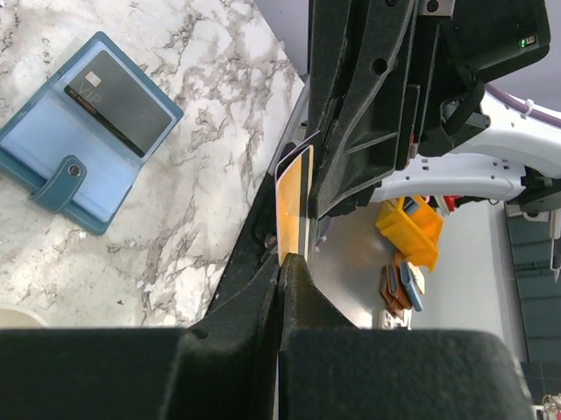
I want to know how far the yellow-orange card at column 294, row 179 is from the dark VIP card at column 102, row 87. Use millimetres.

about 270 millimeters

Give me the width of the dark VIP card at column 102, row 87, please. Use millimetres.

about 52 millimeters

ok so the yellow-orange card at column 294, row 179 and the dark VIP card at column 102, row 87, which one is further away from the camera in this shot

the dark VIP card

